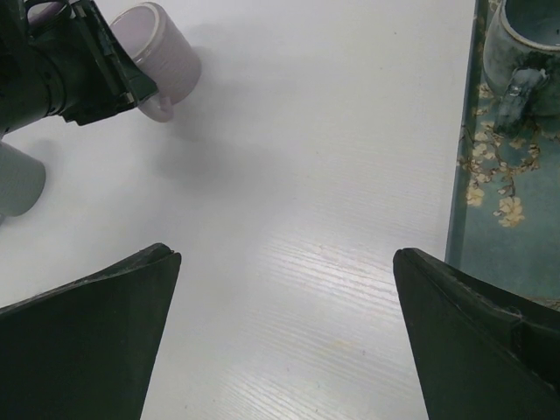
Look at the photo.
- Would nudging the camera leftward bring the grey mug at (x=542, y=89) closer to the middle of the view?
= no
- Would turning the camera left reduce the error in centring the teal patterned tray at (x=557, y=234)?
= no
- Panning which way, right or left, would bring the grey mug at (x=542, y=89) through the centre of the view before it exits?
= right
